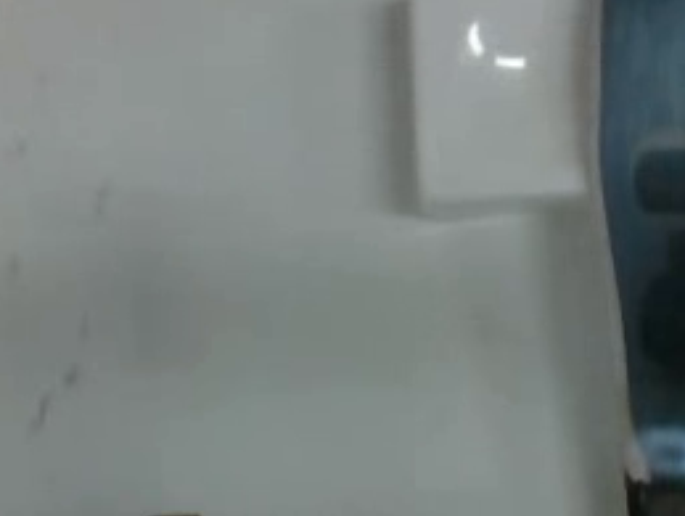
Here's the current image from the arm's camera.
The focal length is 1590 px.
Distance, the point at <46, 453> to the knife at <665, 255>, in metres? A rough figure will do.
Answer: approximately 0.10 metres
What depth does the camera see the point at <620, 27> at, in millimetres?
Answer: approximately 209 millimetres
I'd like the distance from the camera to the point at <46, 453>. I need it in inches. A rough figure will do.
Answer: approximately 9 inches
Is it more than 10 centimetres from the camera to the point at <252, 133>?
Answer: yep
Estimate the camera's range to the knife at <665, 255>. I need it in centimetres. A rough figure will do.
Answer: approximately 21 centimetres
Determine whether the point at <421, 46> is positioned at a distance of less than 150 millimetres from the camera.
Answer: nope
